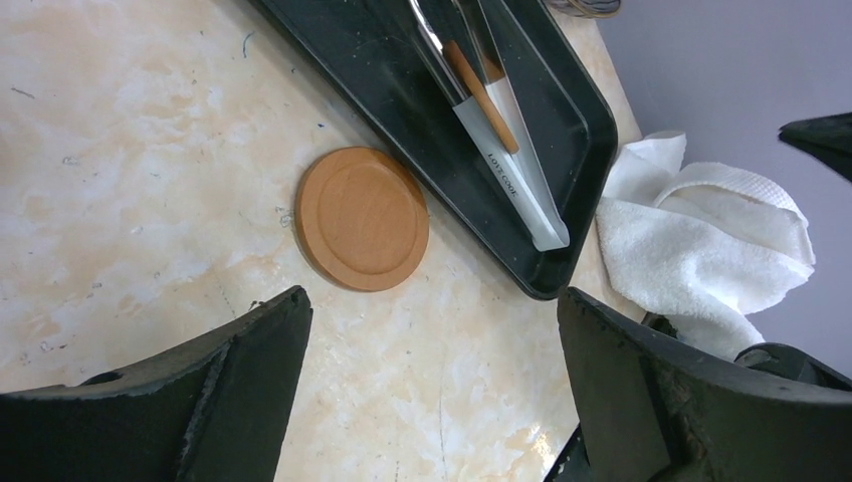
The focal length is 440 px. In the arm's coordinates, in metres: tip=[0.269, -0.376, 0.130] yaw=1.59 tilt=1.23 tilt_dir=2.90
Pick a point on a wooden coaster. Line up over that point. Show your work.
Wooden coaster: pixel (362, 216)
Spot straight below the gripper: (309, 321)
Gap right in the image ~ 0.024 m
Gap up in the image ~ 0.064 m
Image right, in the arm's axes = (cos(yaw), sin(yaw)) = (cos(1.59), sin(1.59)) = (-0.019, 1.000)
Image up, in the arm's axes = (-sin(yaw), cos(yaw)) = (-1.000, -0.019)
Move = gap right * image right + gap up * image up = 0.024 * (-0.019, 1.000) + 0.064 * (-1.000, -0.019) = (-0.064, 0.023) m
New position = tip + move = (0.269, -0.376) + (-0.064, 0.023) = (0.205, -0.353) m
Length of the move = sqrt((-0.064)**2 + 0.023**2) = 0.068 m
Lined up to begin with (within 0.02 m)? 0.068 >= 0.02, so no
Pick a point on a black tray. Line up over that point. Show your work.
Black tray: pixel (347, 32)
Spot straight below the gripper: (309, 321)
Gap right in the image ~ 0.006 m
Gap up in the image ~ 0.187 m
Image right, in the arm's axes = (cos(yaw), sin(yaw)) = (cos(1.59), sin(1.59)) = (-0.019, 1.000)
Image up, in the arm's axes = (-sin(yaw), cos(yaw)) = (-1.000, -0.019)
Move = gap right * image right + gap up * image up = 0.006 * (-0.019, 1.000) + 0.187 * (-1.000, -0.019) = (-0.187, 0.002) m
New position = tip + move = (0.269, -0.376) + (-0.187, 0.002) = (0.082, -0.374) m
Length of the move = sqrt((-0.187)**2 + 0.002**2) = 0.187 m
Lined up to begin with (within 0.02 m)? 0.187 >= 0.02, so no
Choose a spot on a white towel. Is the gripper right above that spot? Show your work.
White towel: pixel (702, 226)
Spot straight below the gripper: (309, 321)
Gap right in the image ~ 0.336 m
Gap up in the image ~ 0.100 m
Image right, in the arm's axes = (cos(yaw), sin(yaw)) = (cos(1.59), sin(1.59)) = (-0.019, 1.000)
Image up, in the arm's axes = (-sin(yaw), cos(yaw)) = (-1.000, -0.019)
Move = gap right * image right + gap up * image up = 0.336 * (-0.019, 1.000) + 0.100 * (-1.000, -0.019) = (-0.106, 0.334) m
New position = tip + move = (0.269, -0.376) + (-0.106, 0.334) = (0.163, -0.042) m
Length of the move = sqrt((-0.106)**2 + 0.334**2) = 0.350 m
Lined up (within 0.02 m)? 0.350 >= 0.02, so no
